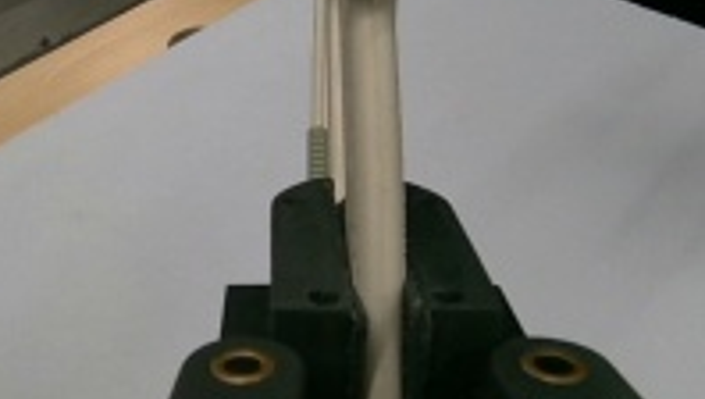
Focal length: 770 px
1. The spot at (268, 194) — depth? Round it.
Approximately 48 centimeters
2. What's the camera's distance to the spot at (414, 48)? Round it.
Approximately 59 centimeters
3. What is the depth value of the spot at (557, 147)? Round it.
Approximately 52 centimeters
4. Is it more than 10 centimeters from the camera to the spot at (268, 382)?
No
